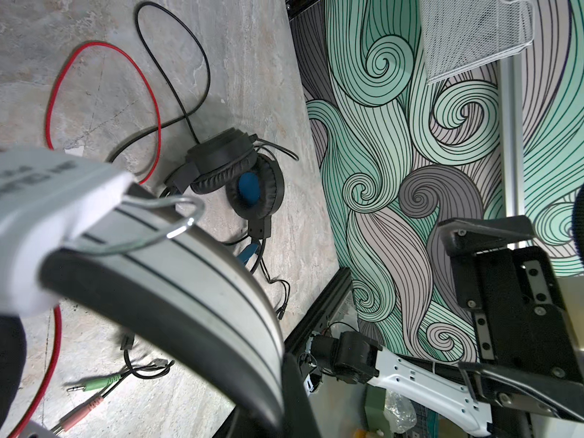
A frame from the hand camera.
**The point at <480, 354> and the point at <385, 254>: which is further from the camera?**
point at <385, 254>

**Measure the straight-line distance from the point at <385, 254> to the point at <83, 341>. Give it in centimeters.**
73.4

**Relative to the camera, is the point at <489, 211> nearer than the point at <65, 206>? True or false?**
False

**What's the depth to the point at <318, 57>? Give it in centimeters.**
70.2

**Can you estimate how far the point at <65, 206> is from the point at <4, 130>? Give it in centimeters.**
27.5

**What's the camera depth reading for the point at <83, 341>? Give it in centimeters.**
23.1

